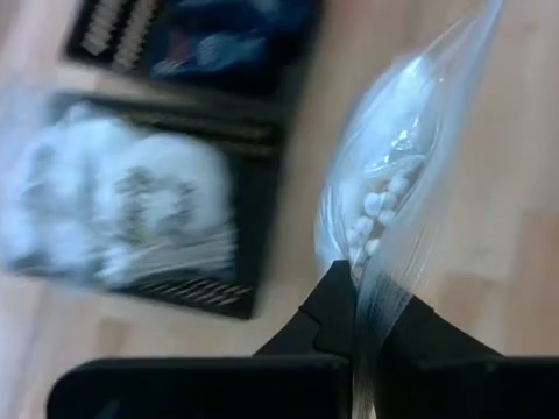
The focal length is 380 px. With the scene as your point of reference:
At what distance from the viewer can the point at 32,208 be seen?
21.4 centimetres

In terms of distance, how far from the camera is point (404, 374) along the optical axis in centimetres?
6.0

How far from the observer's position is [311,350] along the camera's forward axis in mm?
59

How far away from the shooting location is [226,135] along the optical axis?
0.257 m

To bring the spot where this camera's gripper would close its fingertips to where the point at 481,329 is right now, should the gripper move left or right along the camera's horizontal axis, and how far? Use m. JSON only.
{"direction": "right", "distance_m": 0.102}

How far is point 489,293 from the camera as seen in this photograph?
22.0 cm

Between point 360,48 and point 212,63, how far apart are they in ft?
0.338

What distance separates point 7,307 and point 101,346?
80 mm

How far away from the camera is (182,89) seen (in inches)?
11.18

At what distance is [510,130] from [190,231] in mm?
212

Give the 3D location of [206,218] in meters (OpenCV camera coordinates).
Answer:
(-0.043, 0.005, 0.232)

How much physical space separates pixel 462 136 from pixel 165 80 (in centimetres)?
21.3

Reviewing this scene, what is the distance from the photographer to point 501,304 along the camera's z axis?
0.714ft

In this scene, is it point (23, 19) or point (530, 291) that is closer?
point (530, 291)

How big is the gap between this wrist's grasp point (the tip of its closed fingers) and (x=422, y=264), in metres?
0.143

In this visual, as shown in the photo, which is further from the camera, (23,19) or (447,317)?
(23,19)

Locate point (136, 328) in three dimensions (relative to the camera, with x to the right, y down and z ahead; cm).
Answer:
(-9.7, 8.2, 26.8)

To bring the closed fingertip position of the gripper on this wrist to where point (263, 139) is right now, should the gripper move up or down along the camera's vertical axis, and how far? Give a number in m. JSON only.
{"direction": "up", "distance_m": 0.068}

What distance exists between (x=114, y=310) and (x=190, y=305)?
70mm

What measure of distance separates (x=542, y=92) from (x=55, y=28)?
0.367 meters

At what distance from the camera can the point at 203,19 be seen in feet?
0.866

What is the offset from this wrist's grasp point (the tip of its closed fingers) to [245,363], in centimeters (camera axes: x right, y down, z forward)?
(-2.5, -0.6, -7.2)

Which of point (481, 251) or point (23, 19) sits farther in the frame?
point (23, 19)

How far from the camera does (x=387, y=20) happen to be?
0.855ft

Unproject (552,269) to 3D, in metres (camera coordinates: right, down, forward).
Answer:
(0.168, 0.037, 0.213)
